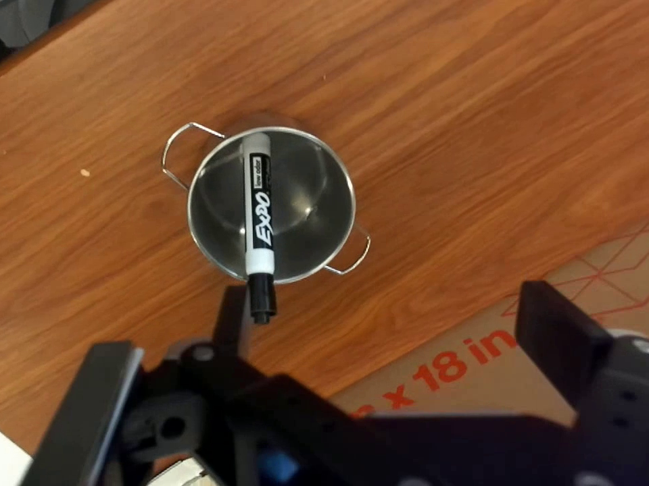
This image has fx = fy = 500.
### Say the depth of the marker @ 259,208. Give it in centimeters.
28.6

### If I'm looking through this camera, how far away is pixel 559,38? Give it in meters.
0.339

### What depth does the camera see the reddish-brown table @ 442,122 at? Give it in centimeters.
34.5

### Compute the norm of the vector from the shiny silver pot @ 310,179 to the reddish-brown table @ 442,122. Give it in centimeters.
9.9

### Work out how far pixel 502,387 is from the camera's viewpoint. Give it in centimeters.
34.3

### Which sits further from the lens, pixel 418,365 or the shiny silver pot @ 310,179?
pixel 418,365

